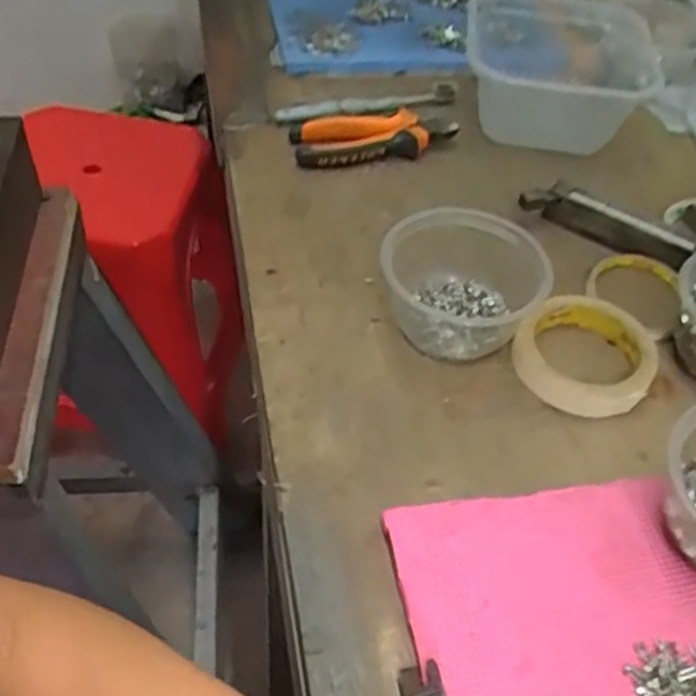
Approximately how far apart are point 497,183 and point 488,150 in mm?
33

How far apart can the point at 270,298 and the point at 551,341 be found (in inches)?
8.27

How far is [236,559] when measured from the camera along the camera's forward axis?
109.3cm

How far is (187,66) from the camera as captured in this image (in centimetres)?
158.2

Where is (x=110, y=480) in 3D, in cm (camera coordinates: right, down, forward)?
(-32.5, 18.2, 107.7)

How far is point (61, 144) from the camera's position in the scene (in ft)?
3.701

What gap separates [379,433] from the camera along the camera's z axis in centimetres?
50.9

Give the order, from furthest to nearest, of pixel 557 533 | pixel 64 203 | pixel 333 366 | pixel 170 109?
1. pixel 170 109
2. pixel 64 203
3. pixel 333 366
4. pixel 557 533

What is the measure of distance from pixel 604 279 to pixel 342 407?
24.9 centimetres

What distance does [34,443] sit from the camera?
0.556m

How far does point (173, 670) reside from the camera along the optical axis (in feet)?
1.109

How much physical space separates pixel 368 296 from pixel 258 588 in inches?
21.87

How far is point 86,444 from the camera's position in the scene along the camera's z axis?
1.243m

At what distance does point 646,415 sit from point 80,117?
35.88 inches

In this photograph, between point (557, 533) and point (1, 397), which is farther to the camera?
point (1, 397)

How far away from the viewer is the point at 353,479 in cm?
48.4

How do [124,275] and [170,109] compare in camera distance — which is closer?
[124,275]

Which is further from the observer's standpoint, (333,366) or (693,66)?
(693,66)

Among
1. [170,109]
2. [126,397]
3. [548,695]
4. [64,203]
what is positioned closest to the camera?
[548,695]

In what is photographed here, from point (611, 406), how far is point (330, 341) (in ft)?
0.649

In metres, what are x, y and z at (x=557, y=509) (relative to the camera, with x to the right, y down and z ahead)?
(0.126, 0.097, 0.466)

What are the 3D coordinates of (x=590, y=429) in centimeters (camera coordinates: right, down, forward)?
(16.2, 5.4, 52.2)

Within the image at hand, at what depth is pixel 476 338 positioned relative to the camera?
1.804 ft
